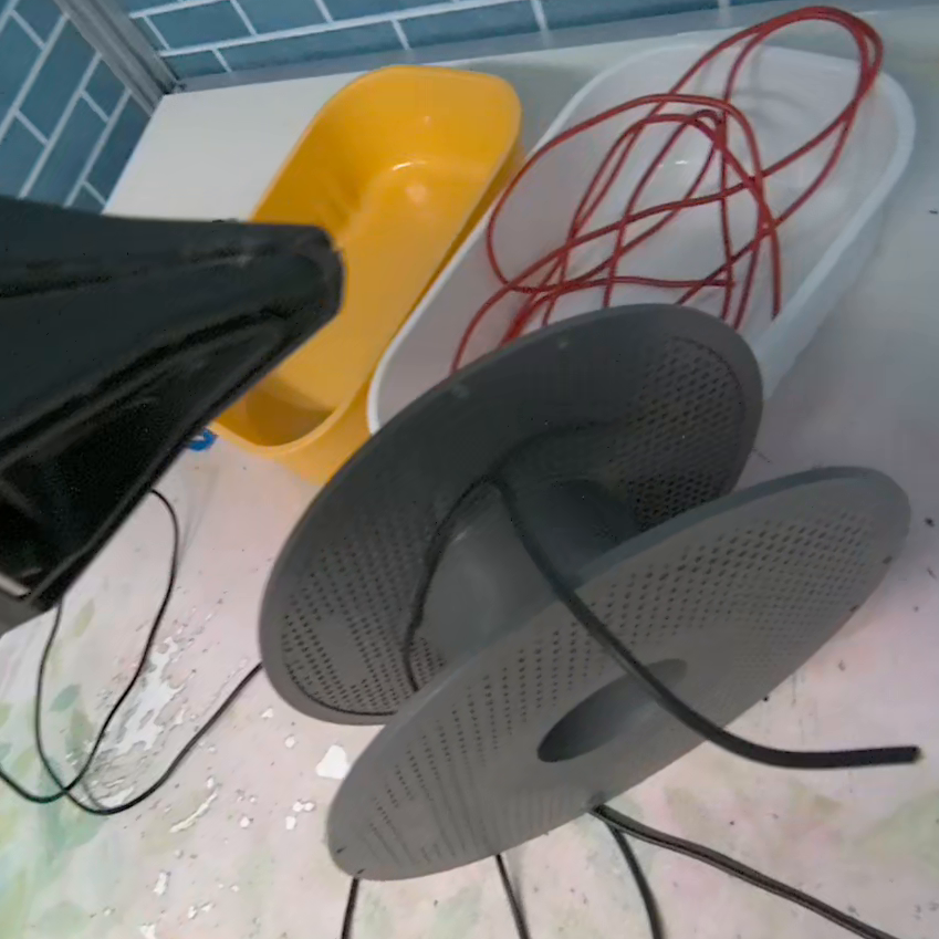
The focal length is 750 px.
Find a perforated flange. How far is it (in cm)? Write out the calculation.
Location: (622, 400)
Opposite edges: (261, 654), (737, 335)
Size in the image = sqrt((737 - 261)**2 + (654 - 335)**2) = 573 px
Actual size ~ 17.6 cm
Depth = focal length * actual size / size in the image = 750 * 17.6 / 573 = 23.0 cm
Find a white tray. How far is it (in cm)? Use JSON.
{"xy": [791, 86], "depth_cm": 33.7}
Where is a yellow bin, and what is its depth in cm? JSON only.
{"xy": [399, 160], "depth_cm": 51.9}
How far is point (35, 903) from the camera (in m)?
0.47
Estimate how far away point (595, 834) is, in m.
0.33
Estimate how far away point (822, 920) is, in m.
0.28
